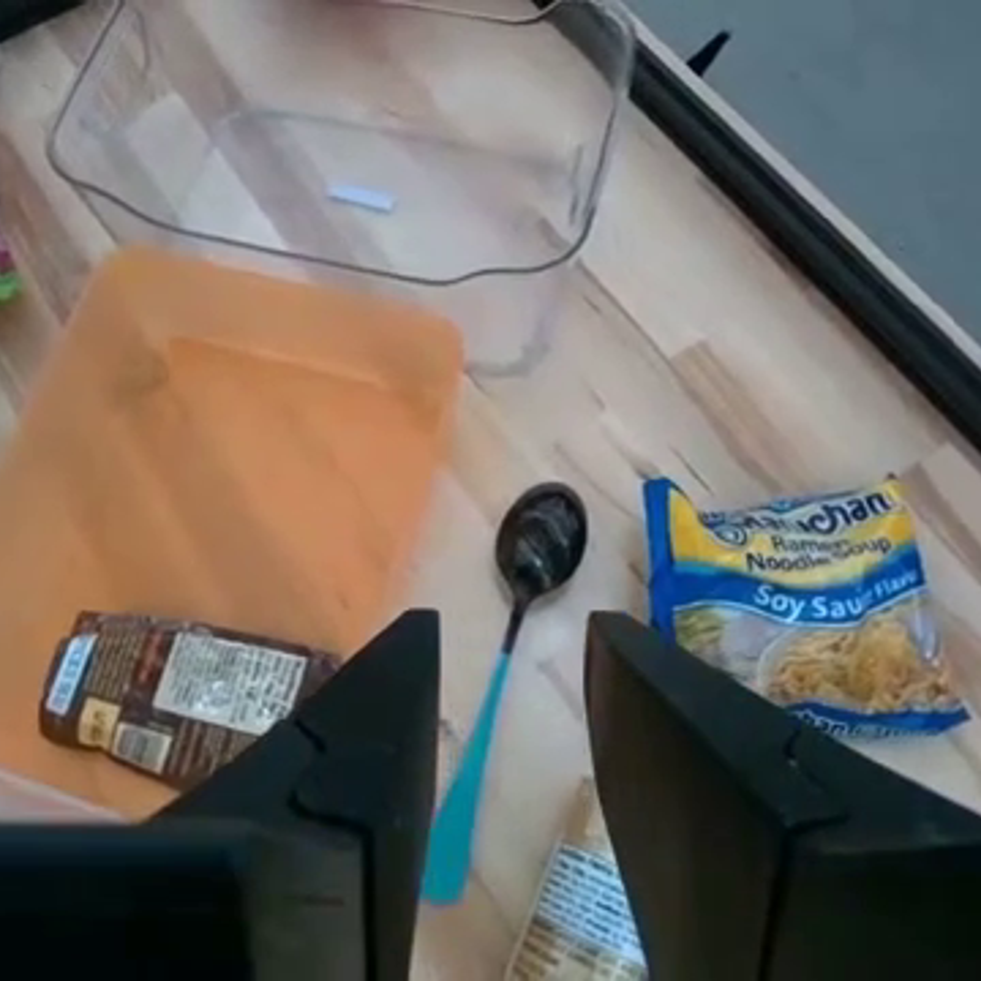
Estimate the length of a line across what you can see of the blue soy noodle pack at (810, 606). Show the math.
True size ≈ 12.3 cm
Endpoints: (649, 606), (930, 606)
Size in pixels = 930 - 649 = 281 px
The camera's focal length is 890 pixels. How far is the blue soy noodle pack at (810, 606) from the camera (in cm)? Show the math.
Depth = focal length * true size / size in pixels = 890 * 12.3 / 281 = 39.0 cm
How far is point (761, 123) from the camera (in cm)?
165.8
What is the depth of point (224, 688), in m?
0.408
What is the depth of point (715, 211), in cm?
50.8
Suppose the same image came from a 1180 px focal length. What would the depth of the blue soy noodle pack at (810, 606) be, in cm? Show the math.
Depth = focal length * true size / size in pixels = 1180 * 12.3 / 281 = 51.7 cm
